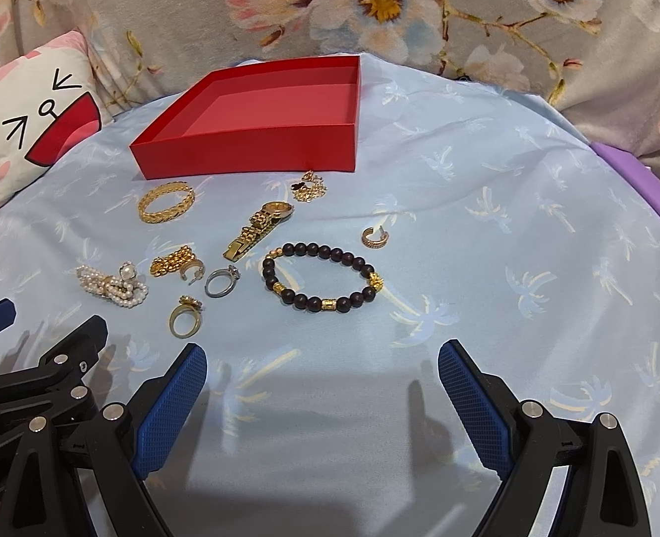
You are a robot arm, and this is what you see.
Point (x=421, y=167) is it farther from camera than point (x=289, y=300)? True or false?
True.

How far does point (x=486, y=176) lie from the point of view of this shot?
The camera is 272 mm from point (x=486, y=176).

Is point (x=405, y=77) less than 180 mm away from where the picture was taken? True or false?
False.

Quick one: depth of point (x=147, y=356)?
It's about 147 mm away.

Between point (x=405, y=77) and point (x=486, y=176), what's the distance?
My estimate is 238 mm.

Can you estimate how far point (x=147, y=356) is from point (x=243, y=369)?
The distance is about 60 mm.

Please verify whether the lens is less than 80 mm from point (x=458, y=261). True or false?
False.

